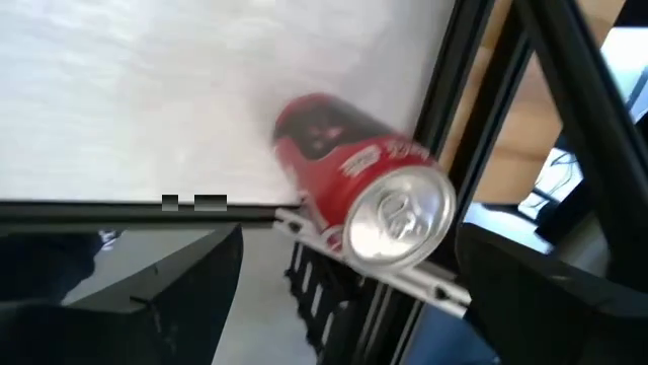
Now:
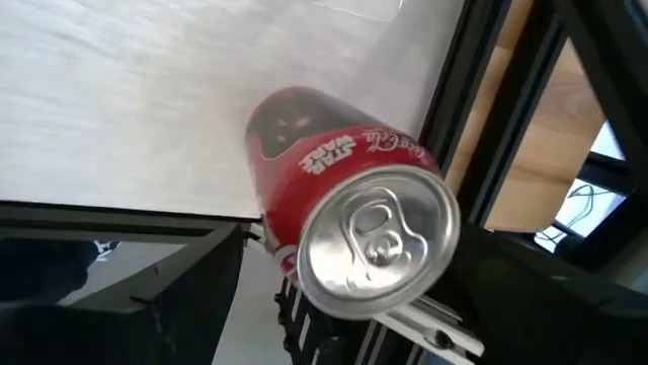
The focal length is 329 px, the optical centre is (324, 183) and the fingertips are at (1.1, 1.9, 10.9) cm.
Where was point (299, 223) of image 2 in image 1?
[344, 211]
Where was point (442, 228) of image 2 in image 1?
[441, 211]
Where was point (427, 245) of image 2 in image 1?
[430, 223]
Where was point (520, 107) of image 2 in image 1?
[499, 102]
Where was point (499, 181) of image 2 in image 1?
[482, 166]
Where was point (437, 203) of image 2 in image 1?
[439, 193]
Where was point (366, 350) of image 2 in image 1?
[373, 311]
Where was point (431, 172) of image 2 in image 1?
[434, 170]
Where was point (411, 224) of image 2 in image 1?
[419, 209]
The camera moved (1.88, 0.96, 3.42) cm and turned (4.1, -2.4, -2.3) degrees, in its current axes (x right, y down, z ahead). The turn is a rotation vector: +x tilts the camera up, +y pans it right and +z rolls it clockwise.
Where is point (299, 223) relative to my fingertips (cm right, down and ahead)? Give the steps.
In image 1: (344, 211)
Lens distortion: small
Corrected for the turn = (344, 211) rotated by (-4.1, 2.4, 2.3) degrees = (356, 236)
Parallax in x = 356 − 299 = 57 px
Pixels from centre = 356 − 324 = 32 px
Depth = (focal length × move right − pixels from centre × move ahead) ÷ parallax = (329 × 1.88 − 32 × 3.42) ÷ 57 = (618.52 − 109.44) ÷ 57 = 509.08 ÷ 57 = 8.9 cm
Right of the camera = (x − centre x) × depth ÷ focal length = (299 − 324) × 8.9 ÷ 329 = -0.7 cm
Down from the camera = (y − centre y) × depth ÷ focal length = (223 − 183) × 8.9 ÷ 329 = 1.1 cm
From the fingertips = (right, down, depth) − fingertips = (-0.7, 1.1, 8.9) − (1.1, 1.9, 10.9) = (-1.8, -0.8, -2.0) cm
Between the fingers? maybe
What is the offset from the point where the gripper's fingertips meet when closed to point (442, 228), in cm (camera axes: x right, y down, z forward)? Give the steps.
In image 1: (441, 211)
Lens distortion: small
Corrected for the turn = (441, 211) rotated by (-4.1, 2.4, 2.3) degrees = (456, 241)
Parallax in x = 456 − 442 = 14 px
Pixels from centre = 456 − 324 = 132 px
Depth = (focal length × move right − pixels from centre × move ahead) ÷ parallax = (329 × 1.88 − 132 × 3.42) ÷ 14 = (618.52 − 451.44) ÷ 14 = 167.08 ÷ 14 = 11.9 cm
Right of the camera = (x − centre x) × depth ÷ focal length = (442 − 324) × 11.9 ÷ 329 = 4.3 cm
Down from the camera = (y − centre y) × depth ÷ focal length = (228 − 183) × 11.9 ÷ 329 = 1.6 cm
From the fingertips = (right, down, depth) − fingertips = (4.3, 1.6, 11.9) − (1.1, 1.9, 10.9) = (3.2, -0.3, 1.0) cm
Between the fingers? maybe
